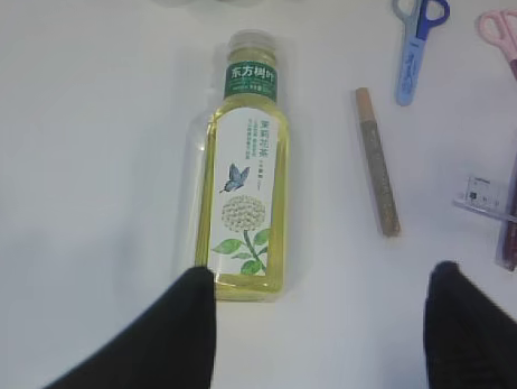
(1) Along the camera's left-right direction, which way would the scissors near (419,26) have to move to get closer to the bottle near (242,219): right or left?
a: right b: left
Solution: b
(2) If the robot exchanged the positions of the scissors and the bottle near (242,219), would the scissors appear on the right or left of the bottle near (242,219)?
a: left b: right
Solution: a
